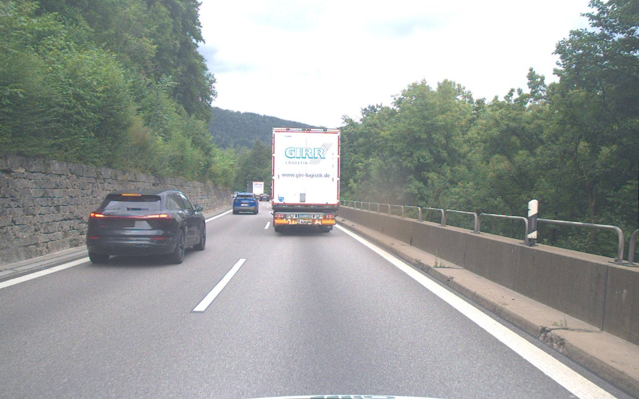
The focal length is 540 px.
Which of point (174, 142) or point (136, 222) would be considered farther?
point (174, 142)

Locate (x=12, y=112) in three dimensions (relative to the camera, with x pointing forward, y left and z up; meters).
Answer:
(12.10, 7.03, 1.80)

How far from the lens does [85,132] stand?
1565 cm

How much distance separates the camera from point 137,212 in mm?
10258

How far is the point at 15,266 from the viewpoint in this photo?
11.1 meters

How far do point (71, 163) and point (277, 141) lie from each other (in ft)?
22.6

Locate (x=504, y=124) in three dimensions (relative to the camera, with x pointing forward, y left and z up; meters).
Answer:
(21.67, -7.23, 2.76)

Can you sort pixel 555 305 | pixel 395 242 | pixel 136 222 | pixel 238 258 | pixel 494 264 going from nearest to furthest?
pixel 555 305
pixel 494 264
pixel 136 222
pixel 238 258
pixel 395 242

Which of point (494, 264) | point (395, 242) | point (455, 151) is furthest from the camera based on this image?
point (455, 151)

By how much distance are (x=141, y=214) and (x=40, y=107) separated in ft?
18.0

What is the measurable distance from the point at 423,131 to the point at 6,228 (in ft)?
100

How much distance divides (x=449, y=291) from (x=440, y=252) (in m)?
4.05

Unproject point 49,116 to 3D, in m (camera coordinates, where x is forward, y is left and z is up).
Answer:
(13.47, 6.91, 1.91)

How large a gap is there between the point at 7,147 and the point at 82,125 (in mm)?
4103

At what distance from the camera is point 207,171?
43.5m

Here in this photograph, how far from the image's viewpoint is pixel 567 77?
15.3 meters

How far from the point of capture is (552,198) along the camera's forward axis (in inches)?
712

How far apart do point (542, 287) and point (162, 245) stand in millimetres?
6869

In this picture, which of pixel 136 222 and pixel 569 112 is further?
pixel 569 112

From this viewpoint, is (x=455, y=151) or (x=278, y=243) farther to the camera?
(x=455, y=151)

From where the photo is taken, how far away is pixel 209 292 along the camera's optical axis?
853cm

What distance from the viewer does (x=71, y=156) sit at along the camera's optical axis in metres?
15.2

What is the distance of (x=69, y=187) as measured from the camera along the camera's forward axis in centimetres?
1487
